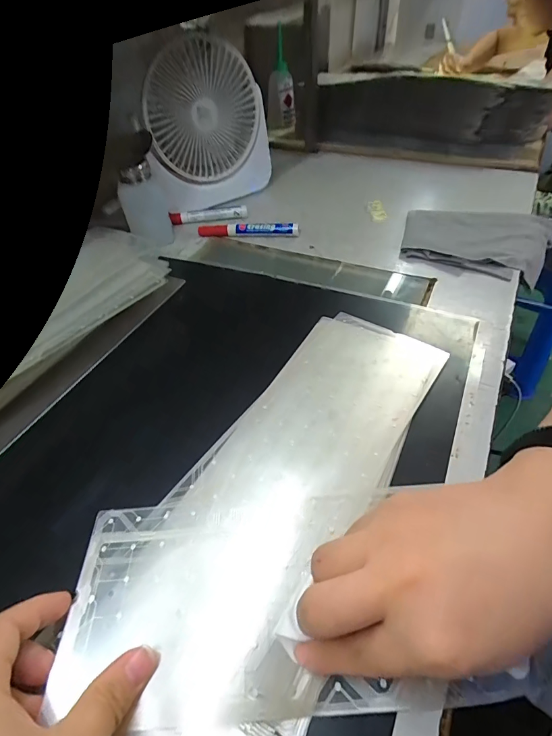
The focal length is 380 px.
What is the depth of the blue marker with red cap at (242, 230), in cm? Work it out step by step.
Opposite edges: (197, 230), (298, 229)
Actual size across the line of sight ≈ 14.0 cm
Apparent size = √((298 − 197)² + (230 − 229)²) = 101 px
Depth = focal length × actual size / apparent size = 380 × 14.0 / 101 = 52.7 cm
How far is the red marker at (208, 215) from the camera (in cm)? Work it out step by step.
Opposite edges: (170, 220), (246, 211)
Actual size across the line of sight ≈ 11.5 cm
Apparent size = √((246 − 170)² + (220 − 211)²) = 77 px
Depth = focal length × actual size / apparent size = 380 × 11.5 / 77 = 56.8 cm
